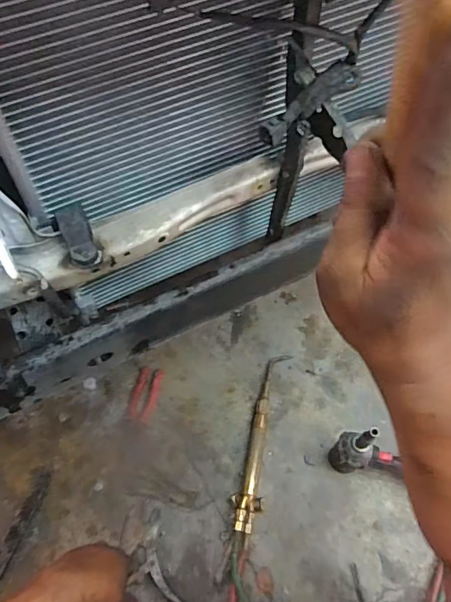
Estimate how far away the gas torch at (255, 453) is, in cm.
92.8
